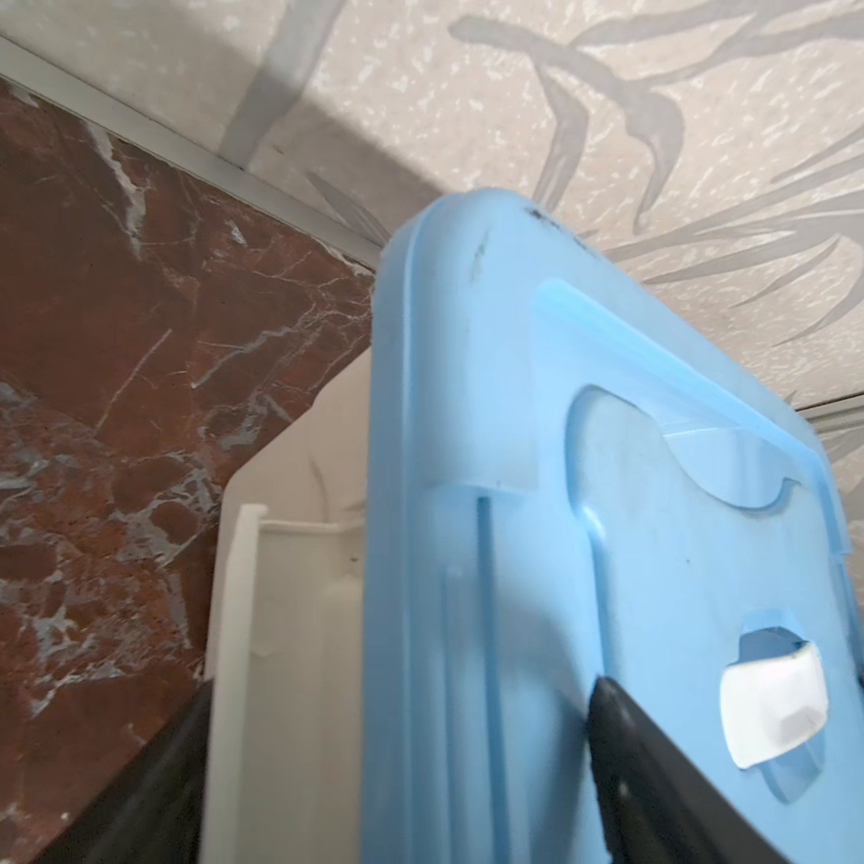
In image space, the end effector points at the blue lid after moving up.
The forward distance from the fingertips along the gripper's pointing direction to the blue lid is 3.1 centimeters.
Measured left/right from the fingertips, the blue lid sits 4.7 centimeters to the right.
